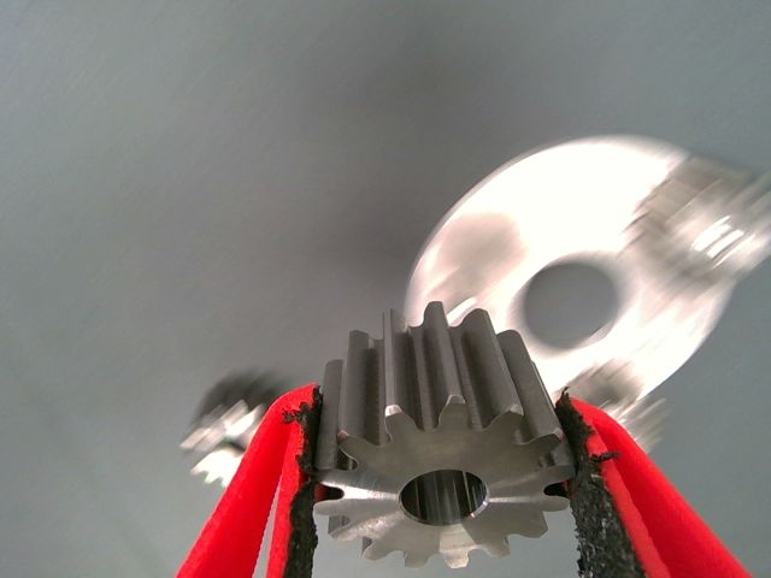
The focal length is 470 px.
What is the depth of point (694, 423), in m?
0.255
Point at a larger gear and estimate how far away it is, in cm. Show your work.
Location: (442, 452)
Opposite edges: (320, 433), (563, 438)
Size in pixels = √((563 - 320)² + (438 - 433)²) = 243 px
Real size ≈ 4.1 cm
Depth = focal length · real size / size in pixels = 470 · 4.1 / 243 = 7.9 cm
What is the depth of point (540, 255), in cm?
19.2
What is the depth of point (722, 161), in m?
0.185
